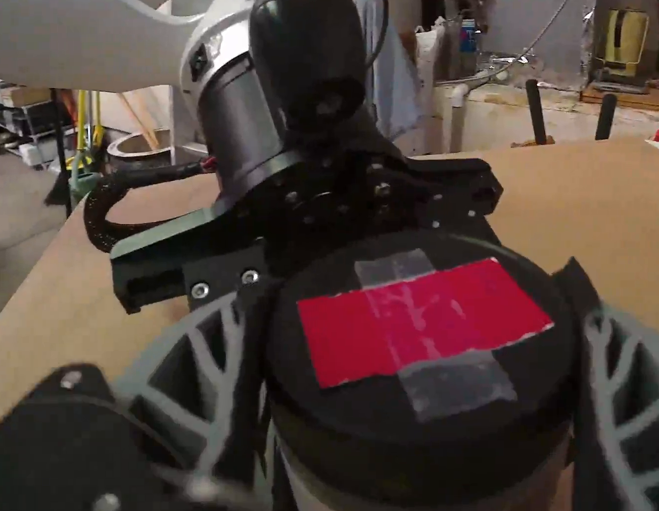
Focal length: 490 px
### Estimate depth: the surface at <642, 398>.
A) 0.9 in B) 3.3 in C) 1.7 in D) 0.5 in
B)

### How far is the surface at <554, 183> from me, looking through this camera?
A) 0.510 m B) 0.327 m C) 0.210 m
B)

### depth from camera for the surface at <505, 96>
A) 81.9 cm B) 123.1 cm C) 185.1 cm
B)

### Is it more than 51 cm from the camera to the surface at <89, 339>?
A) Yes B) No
B)

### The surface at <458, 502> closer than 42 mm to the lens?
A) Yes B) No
B)

